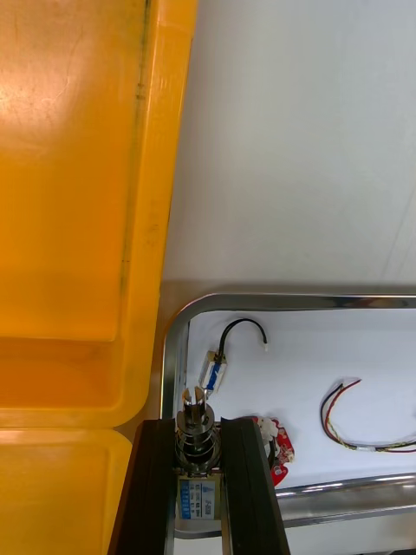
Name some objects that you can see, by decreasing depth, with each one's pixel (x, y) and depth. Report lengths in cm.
- metal tray: [319, 503], 34.8 cm
- red and black wire: [328, 402], 32.3 cm
- red plastic wrapper: [271, 430], 31.6 cm
- small motor with black cable: [214, 368], 27.2 cm
- yellow plastic bin: [91, 91], 20.1 cm

